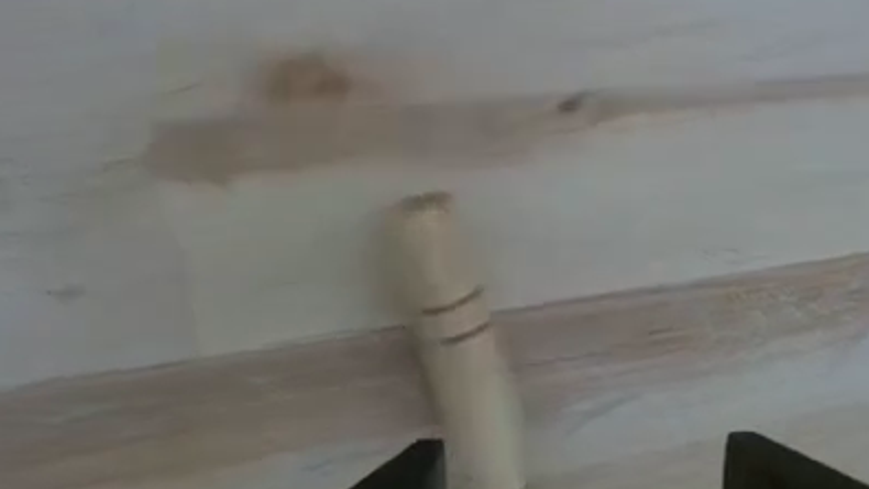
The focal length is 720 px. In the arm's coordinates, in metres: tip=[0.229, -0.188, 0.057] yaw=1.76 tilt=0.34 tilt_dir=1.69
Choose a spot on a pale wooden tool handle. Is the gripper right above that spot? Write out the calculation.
Pale wooden tool handle: at (467, 371)
Spot straight below the gripper: (459, 314)
Error right in the picture ≈ 0.001 m
Error up in the picture ≈ -0.015 m
Picture right, in the arm's axes = (cos(yaw), sin(yaw)) = (cos(1.76), sin(1.76)) = (-0.188, 0.982)
Picture up, in the arm's axes = (-sin(yaw), cos(yaw)) = (-0.982, -0.188)
Move = error right * picture right + error up * picture up = 0.001 * (-0.188, 0.982) + (-0.015) * (-0.982, -0.188) = (0.015, 0.004) m
New position = tip + move = (0.229, -0.188) + (0.015, 0.004) = (0.244, -0.184) m
Distance to move = sqrt(0.015^2 + 0.004^2) = 0.016 m
Lined up (within 0.02 m)? 0.016 < 0.02, so yes
